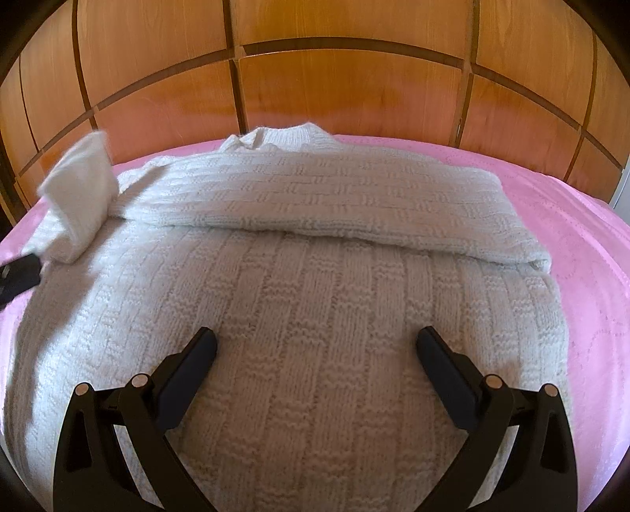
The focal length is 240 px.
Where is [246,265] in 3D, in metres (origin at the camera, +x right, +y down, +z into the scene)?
(-0.036, 0.002, 0.128)

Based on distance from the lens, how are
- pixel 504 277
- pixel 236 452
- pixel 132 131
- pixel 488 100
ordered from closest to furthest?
pixel 236 452, pixel 504 277, pixel 488 100, pixel 132 131

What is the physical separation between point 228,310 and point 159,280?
0.054 metres

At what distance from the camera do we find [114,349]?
0.092 m

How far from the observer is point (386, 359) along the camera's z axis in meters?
0.092

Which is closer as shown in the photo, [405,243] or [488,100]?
[405,243]

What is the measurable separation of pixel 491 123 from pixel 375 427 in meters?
0.475

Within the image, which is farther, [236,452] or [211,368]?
[211,368]

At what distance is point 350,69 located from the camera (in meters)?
0.271

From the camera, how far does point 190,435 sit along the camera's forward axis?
0.229 feet

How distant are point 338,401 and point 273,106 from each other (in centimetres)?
39.8

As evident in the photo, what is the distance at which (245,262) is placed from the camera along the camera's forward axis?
0.424 ft

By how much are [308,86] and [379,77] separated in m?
0.111

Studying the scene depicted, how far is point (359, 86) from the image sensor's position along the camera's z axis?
0.961 feet

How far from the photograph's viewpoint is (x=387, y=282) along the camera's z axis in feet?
0.384

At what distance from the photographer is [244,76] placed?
11.23 inches

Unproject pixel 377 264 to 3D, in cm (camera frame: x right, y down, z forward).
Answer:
(3.3, 0.1, 12.4)

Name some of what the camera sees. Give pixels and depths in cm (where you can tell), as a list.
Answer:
- pink bedspread [571,236]
- wooden headboard [354,91]: 30.1 cm
- white knit sweater [315,315]: 10.7 cm
